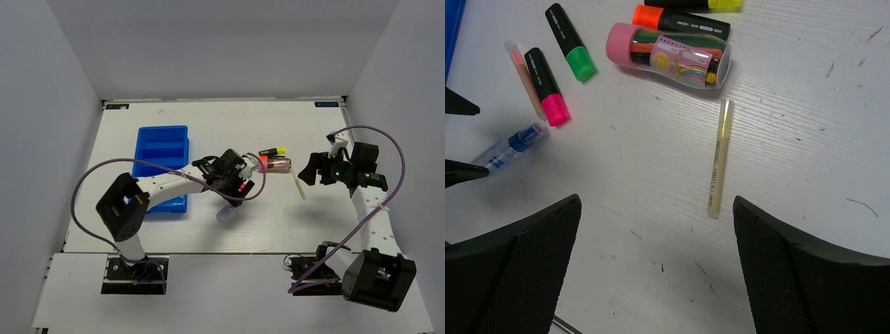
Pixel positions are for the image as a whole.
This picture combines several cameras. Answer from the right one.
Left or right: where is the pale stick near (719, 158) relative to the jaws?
Right.
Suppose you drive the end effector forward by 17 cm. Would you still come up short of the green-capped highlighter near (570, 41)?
Yes.
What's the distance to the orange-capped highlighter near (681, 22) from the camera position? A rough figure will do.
28 cm.
